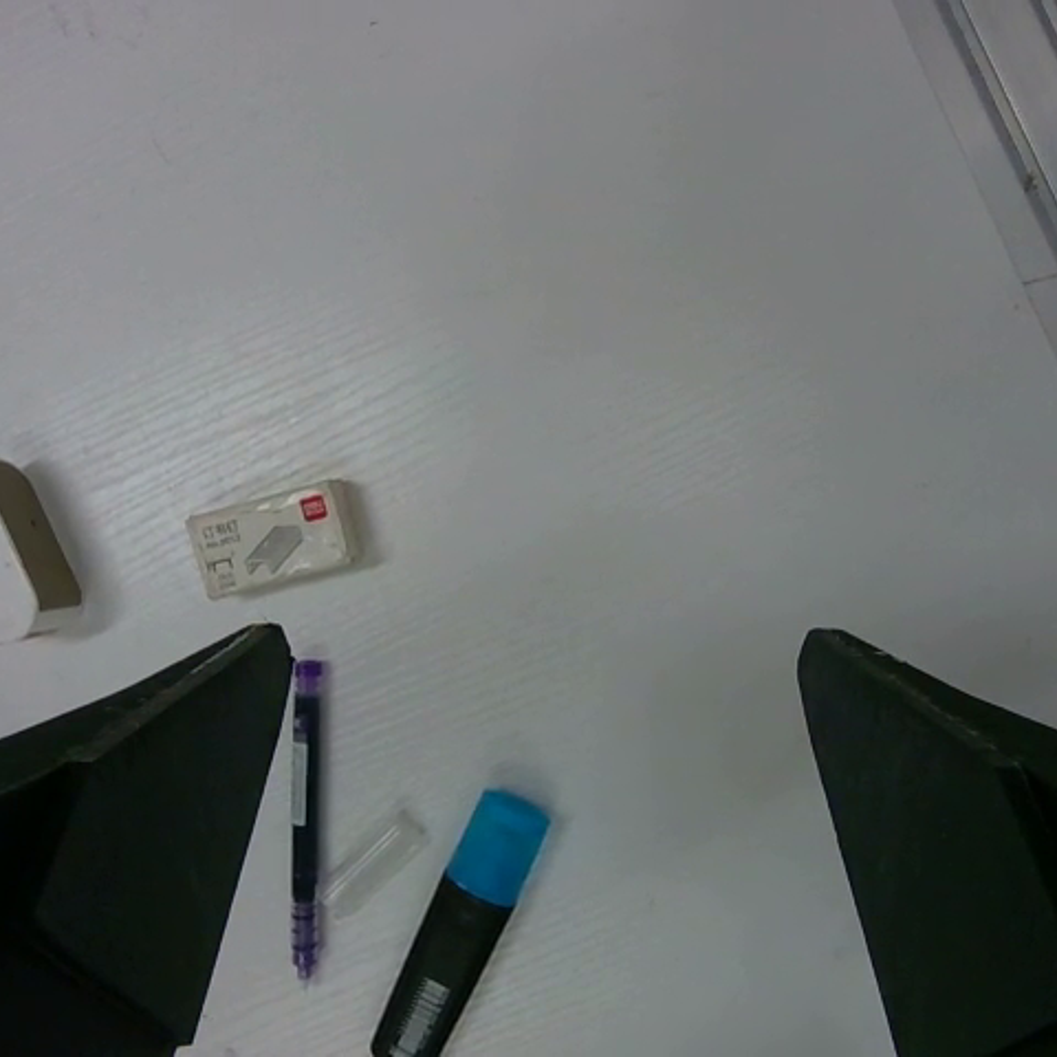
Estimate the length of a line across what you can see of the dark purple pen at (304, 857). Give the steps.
True size ~ 11.7 cm
Edges: (303, 981), (308, 661)
Size in pixels = sqrt((308 - 303)**2 + (981 - 661)**2) = 320 px
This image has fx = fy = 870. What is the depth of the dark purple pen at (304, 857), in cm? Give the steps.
Depth = focal length * true size / size in pixels = 870 * 11.7 / 320 = 31.8 cm
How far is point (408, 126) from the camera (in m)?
0.310
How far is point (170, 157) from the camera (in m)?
0.317
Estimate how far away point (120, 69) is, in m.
0.319
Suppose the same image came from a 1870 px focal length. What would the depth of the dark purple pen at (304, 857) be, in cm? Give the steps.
Depth = focal length * true size / size in pixels = 1870 * 11.7 / 320 = 68.4 cm
